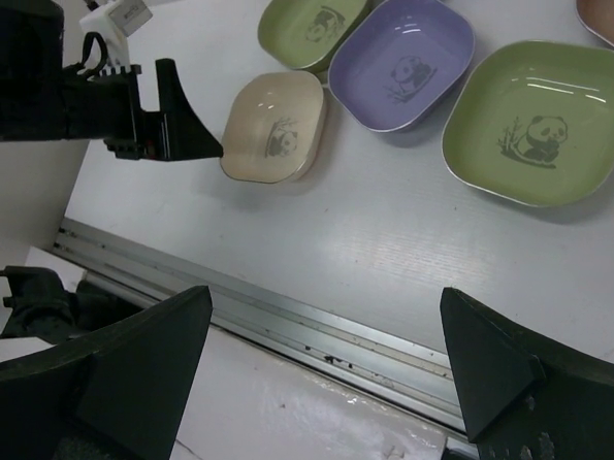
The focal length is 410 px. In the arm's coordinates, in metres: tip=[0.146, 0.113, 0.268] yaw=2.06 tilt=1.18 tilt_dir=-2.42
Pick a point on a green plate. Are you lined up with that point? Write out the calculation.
Green plate: at (544, 118)
Spot straight below the gripper: (472, 326)
Error right in the image ~ 0.080 m
Error up in the image ~ 0.186 m
Image right, in the arm's axes = (cos(yaw), sin(yaw)) = (cos(2.06), sin(2.06)) = (-0.470, 0.883)
Image up, in the arm's axes = (-sin(yaw), cos(yaw)) = (-0.883, -0.470)
Move = error right * image right + error up * image up = 0.080 * (-0.470, 0.883) + 0.186 * (-0.883, -0.470) = (-0.202, -0.017) m
Goal = tip + move = (0.146, 0.113) + (-0.202, -0.017) = (-0.056, 0.096) m
Distance to move = sqrt((-0.202)**2 + (-0.017)**2) = 0.203 m
Lined up (within 0.02 m)? 0.203 >= 0.02, so no
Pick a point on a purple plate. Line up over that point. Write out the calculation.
Purple plate: at (399, 62)
Spot straight below the gripper: (472, 326)
Error right in the image ~ -0.056 m
Error up in the image ~ 0.293 m
Image right, in the arm's axes = (cos(yaw), sin(yaw)) = (cos(2.06), sin(2.06)) = (-0.470, 0.883)
Image up, in the arm's axes = (-sin(yaw), cos(yaw)) = (-0.883, -0.470)
Move = error right * image right + error up * image up = -0.056 * (-0.470, 0.883) + 0.293 * (-0.883, -0.470) = (-0.232, -0.187) m
Goal = tip + move = (0.146, 0.113) + (-0.232, -0.187) = (-0.086, -0.074) m
Distance to move = sqrt((-0.232)**2 + (-0.187)**2) = 0.298 m
Lined up to begin with (within 0.02 m)? 0.298 >= 0.02, so no
